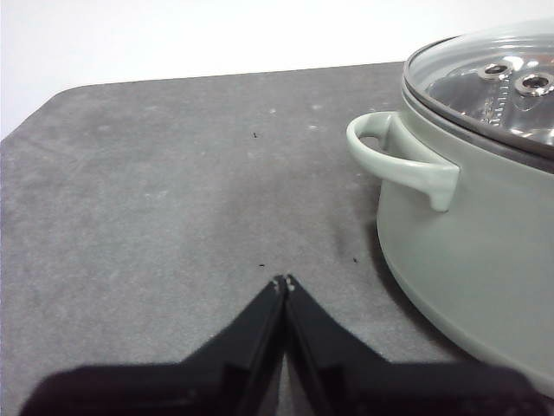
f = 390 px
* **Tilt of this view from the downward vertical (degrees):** 55
